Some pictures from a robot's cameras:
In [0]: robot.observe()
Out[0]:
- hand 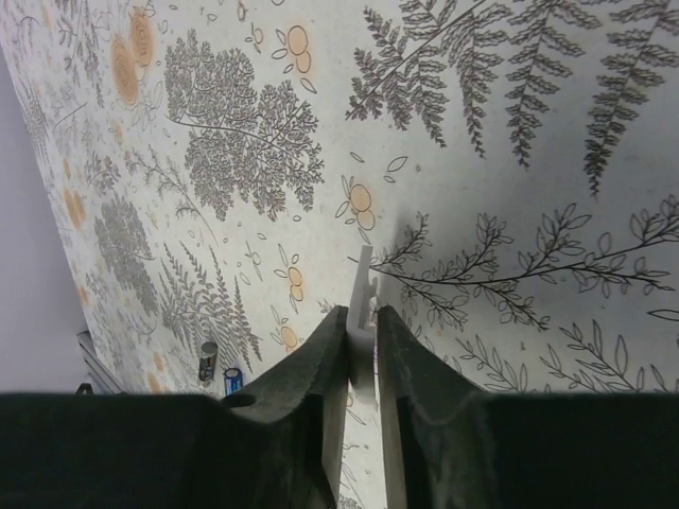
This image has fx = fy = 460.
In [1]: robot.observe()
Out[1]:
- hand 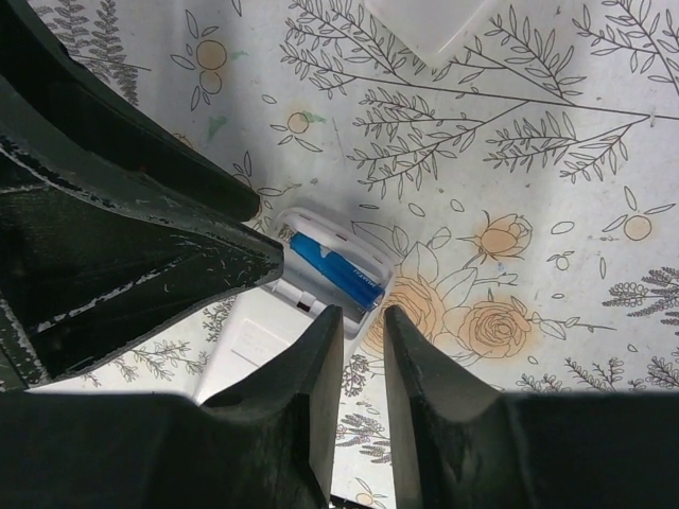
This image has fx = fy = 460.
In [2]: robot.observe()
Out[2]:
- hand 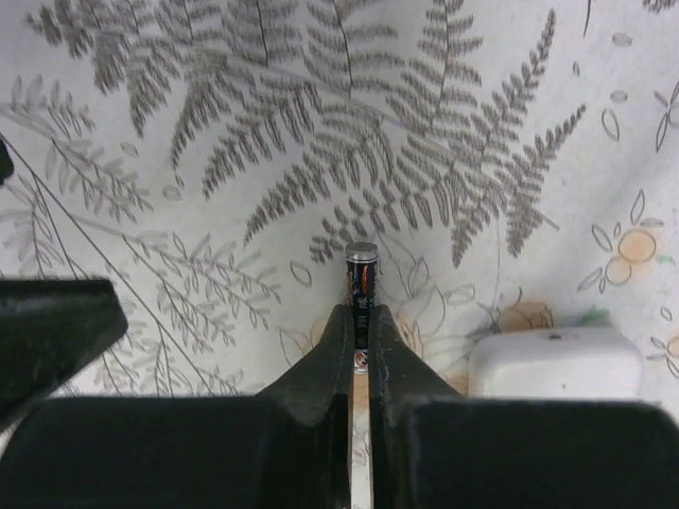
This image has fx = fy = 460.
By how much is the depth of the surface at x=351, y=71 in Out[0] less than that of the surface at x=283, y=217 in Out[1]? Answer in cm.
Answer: 3.9 centimeters
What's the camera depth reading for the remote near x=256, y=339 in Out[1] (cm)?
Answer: 19.5 centimeters
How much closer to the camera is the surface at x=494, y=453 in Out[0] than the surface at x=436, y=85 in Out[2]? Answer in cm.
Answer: 10.2 centimeters
